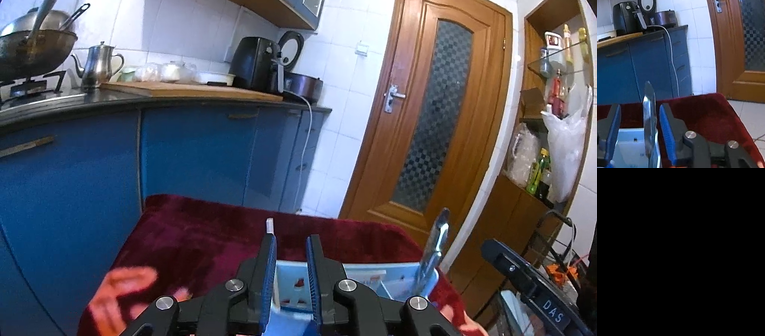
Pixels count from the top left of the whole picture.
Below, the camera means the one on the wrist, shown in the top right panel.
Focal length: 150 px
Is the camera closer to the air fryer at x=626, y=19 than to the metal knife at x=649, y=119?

No

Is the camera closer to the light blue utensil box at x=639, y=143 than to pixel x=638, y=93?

Yes

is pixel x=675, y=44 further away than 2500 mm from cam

No

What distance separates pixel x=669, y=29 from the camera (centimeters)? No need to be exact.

115 cm

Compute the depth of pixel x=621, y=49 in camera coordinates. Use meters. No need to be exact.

0.77 m

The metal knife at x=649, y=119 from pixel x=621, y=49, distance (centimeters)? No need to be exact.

71 cm

